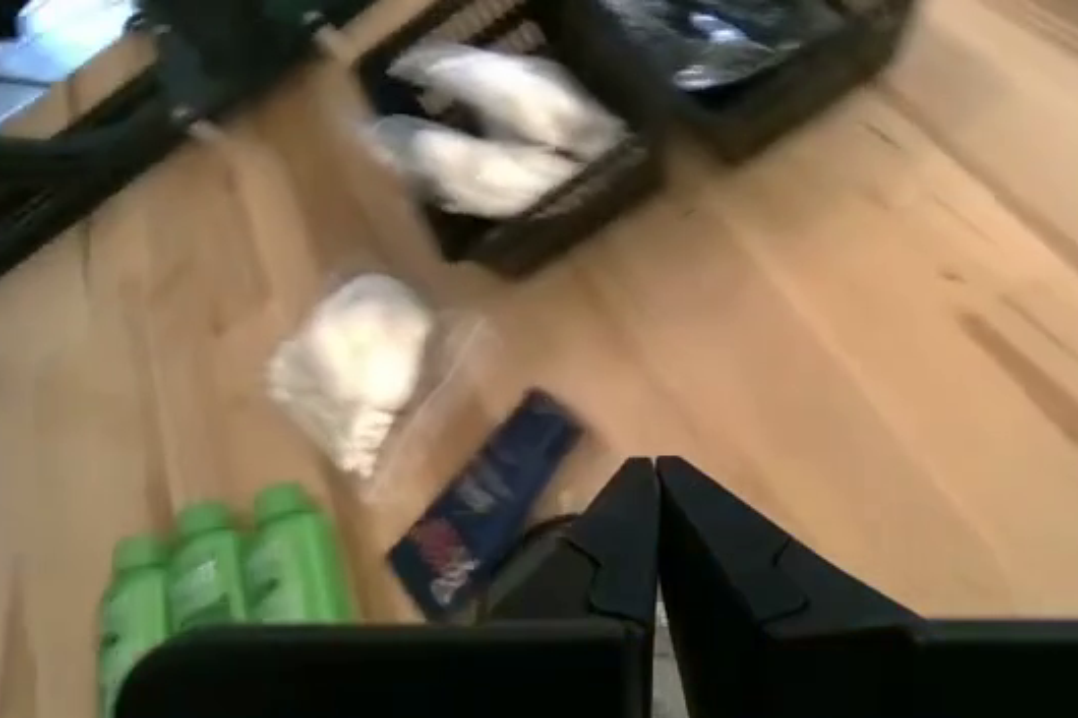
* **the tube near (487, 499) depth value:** 26 cm.
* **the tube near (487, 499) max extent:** 10 cm.
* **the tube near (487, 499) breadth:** 4 cm.
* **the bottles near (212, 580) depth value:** 28 cm.
